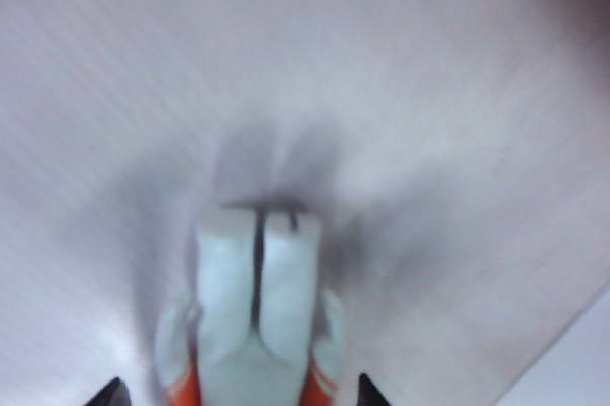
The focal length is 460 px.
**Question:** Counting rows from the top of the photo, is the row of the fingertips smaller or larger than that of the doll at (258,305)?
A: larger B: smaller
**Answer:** A: larger

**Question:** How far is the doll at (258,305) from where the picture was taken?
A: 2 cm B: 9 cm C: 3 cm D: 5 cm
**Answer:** B: 9 cm

